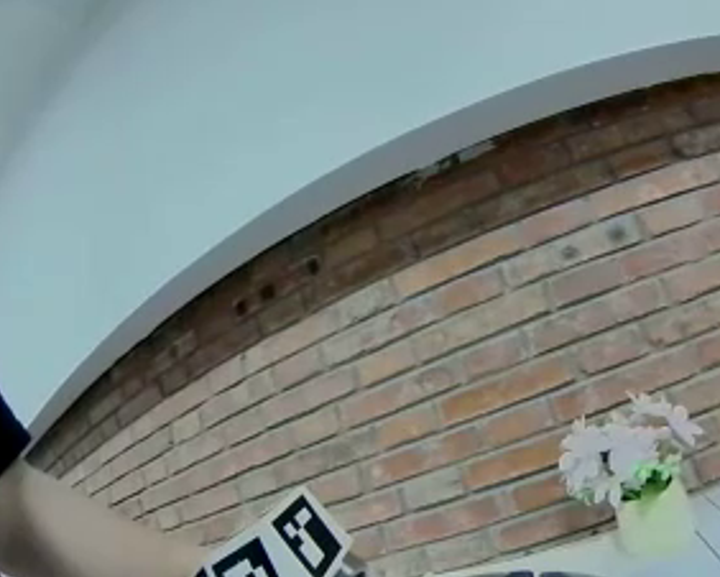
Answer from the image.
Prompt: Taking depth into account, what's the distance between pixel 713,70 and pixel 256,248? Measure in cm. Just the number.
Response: 89.6

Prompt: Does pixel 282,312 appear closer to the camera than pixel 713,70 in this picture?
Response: no

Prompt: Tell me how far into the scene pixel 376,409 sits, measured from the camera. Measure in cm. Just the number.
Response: 68.4

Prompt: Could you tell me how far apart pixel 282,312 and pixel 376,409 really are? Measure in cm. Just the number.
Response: 28.7

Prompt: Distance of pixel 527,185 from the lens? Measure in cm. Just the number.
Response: 63.6

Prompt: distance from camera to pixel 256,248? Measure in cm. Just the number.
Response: 80.9

